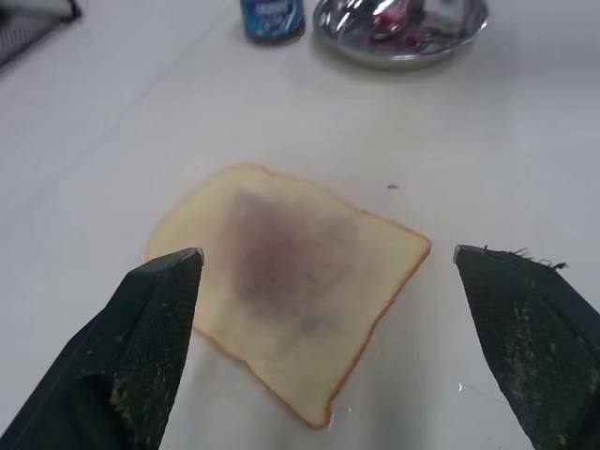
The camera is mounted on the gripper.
From where the picture was taken, the surface at (259, 337) is about 18.1cm away.
The range from the camera to the surface at (479, 42) is 30.4cm.
The surface at (127, 430) lies at roughly 6.1cm from the camera.
Looking through the camera, the surface at (483, 16) is about 28.5cm away.
The distance between the lens and the surface at (291, 292) is 19.0cm.
